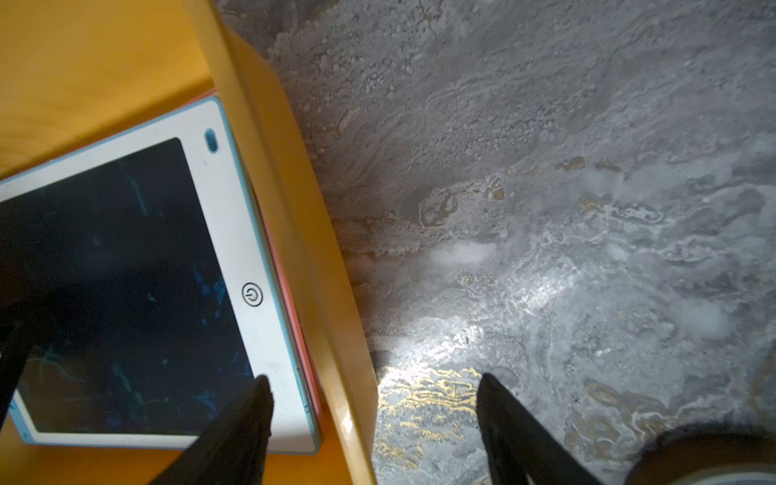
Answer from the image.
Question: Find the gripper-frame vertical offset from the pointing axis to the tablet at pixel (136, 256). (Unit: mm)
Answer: 17 up

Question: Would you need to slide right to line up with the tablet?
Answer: Nope.

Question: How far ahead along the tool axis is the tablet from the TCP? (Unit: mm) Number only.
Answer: 58

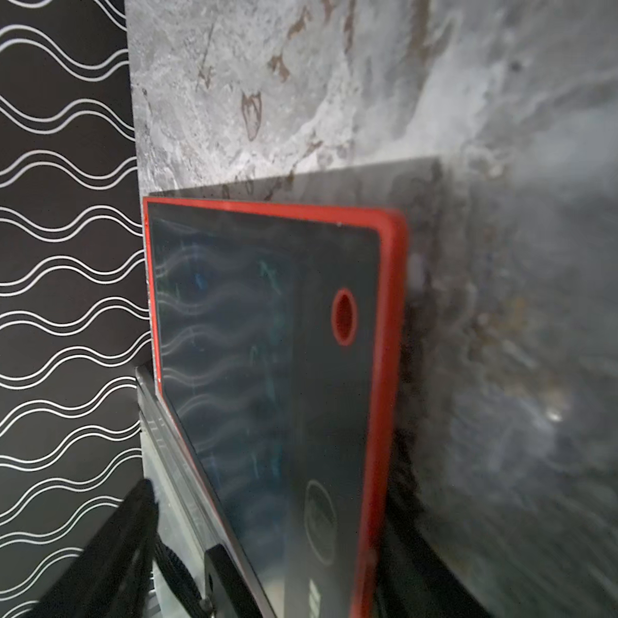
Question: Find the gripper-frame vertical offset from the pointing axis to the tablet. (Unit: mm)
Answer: 47 up

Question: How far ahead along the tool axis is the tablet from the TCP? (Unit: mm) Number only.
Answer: 30

